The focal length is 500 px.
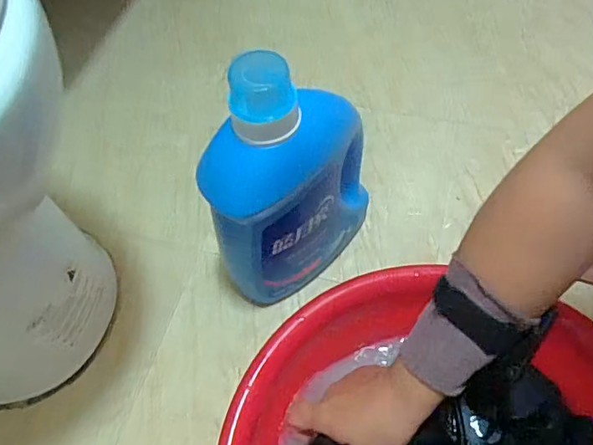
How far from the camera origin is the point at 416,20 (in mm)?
829

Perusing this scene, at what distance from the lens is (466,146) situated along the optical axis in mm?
703

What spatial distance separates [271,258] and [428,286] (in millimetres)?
159

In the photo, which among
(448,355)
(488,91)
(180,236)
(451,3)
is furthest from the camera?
(451,3)

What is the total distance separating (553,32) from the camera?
2.675 ft

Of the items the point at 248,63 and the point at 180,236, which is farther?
the point at 180,236

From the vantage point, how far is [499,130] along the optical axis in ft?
2.331

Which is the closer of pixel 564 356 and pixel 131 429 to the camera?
pixel 564 356

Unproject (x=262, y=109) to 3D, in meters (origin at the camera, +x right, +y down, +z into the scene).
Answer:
(-0.027, -0.090, 0.397)

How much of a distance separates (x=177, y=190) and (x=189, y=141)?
0.086 meters

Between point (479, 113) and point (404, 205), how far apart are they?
0.196m

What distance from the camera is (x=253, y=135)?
408mm

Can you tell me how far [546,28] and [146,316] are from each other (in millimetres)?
768

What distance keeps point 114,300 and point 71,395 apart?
0.113m

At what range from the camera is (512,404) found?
1.544ft

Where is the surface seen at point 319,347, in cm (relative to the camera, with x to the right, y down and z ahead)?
(2.3, 12.3, 49.0)

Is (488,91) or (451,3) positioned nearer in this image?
(488,91)

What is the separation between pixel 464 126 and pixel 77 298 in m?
0.559

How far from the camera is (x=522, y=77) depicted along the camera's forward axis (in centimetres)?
77.0

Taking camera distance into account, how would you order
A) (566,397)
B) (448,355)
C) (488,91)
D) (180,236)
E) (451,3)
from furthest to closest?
(451,3) → (488,91) → (180,236) → (566,397) → (448,355)

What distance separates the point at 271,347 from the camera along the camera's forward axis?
447 mm

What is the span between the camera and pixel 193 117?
0.761 m

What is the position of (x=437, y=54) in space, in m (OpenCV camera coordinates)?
(0.226, -0.270, 0.799)
